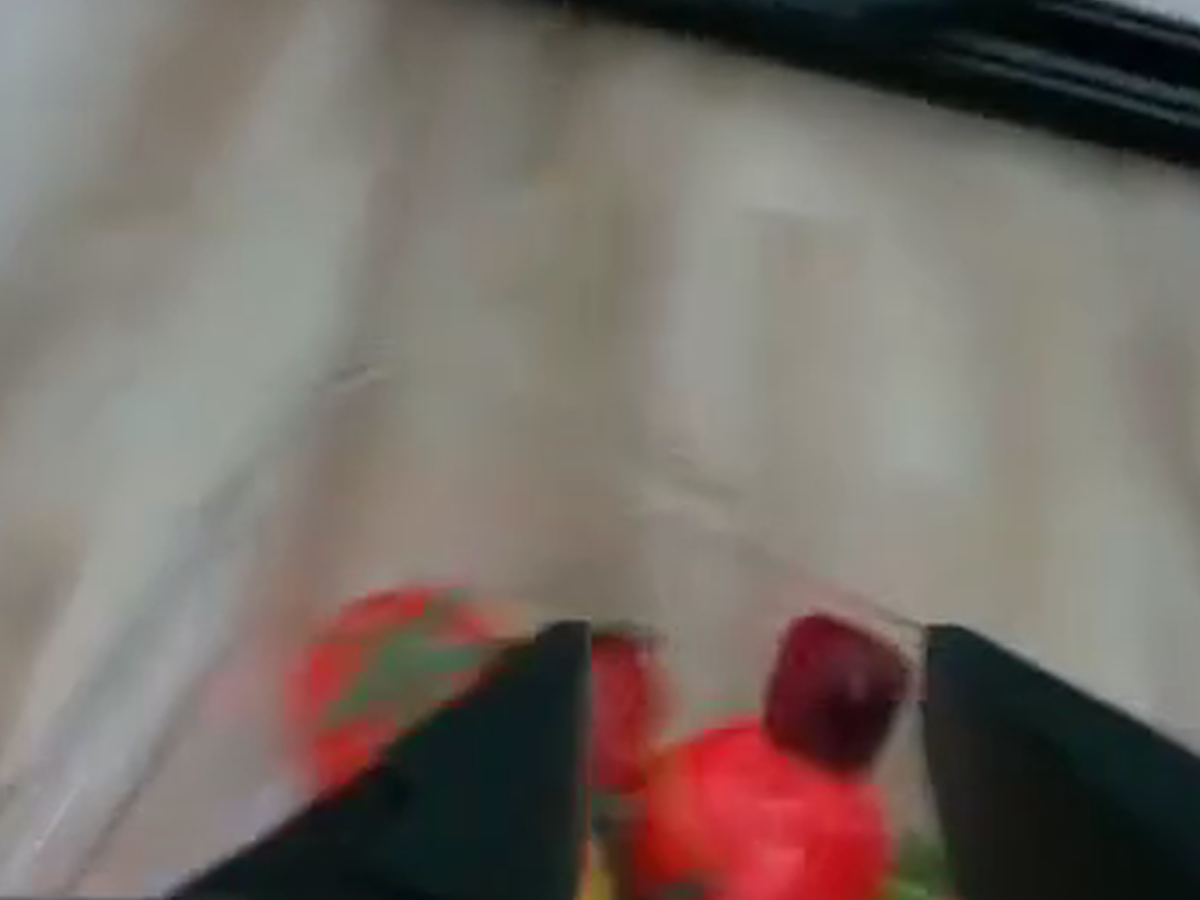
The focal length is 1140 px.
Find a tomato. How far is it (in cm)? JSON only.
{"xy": [760, 842], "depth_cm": 24.6}
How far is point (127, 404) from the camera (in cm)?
32.3
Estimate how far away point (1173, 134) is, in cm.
48.6
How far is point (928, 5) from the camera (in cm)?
46.2
